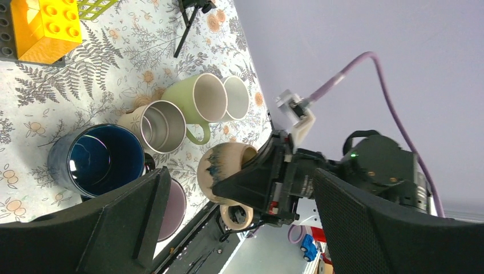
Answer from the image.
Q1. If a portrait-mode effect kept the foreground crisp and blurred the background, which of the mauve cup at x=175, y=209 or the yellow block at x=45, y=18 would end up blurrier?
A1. the mauve cup

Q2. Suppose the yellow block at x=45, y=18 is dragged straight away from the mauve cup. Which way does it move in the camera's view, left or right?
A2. left

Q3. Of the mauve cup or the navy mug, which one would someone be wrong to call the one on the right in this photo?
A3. the navy mug

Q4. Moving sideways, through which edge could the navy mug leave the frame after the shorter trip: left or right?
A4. left

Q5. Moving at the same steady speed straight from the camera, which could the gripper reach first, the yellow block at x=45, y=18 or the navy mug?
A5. the yellow block

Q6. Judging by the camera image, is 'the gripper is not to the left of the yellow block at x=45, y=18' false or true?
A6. true

